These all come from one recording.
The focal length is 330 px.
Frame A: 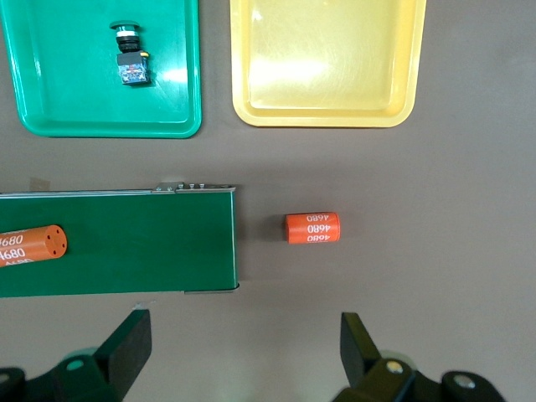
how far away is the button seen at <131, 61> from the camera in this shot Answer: That's 17.1 in.
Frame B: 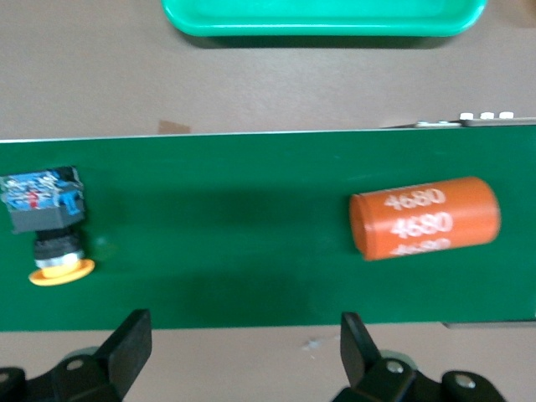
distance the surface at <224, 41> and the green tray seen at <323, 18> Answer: About 3.4 in, straight-line.
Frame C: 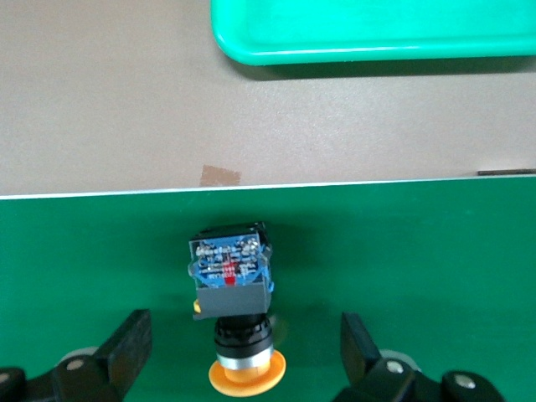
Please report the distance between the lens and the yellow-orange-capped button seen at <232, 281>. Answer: Maybe 5.8 in.
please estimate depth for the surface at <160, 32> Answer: 9.3 in, roughly.
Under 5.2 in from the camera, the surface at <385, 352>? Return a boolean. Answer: false
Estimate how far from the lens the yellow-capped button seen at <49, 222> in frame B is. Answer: It's roughly 8.4 in from the lens.
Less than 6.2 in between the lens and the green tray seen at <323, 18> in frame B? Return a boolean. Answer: false
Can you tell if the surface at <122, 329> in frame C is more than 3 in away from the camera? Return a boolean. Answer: true
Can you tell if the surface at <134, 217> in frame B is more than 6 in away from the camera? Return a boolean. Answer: true
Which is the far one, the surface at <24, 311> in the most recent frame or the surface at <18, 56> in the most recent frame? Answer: The surface at <18, 56> in the most recent frame lies farther out.
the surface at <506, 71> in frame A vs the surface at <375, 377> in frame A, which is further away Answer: The surface at <506, 71> in frame A is farther.
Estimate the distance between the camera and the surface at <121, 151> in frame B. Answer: Looks like 8.9 in.
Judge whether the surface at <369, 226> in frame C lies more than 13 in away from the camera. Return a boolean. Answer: false
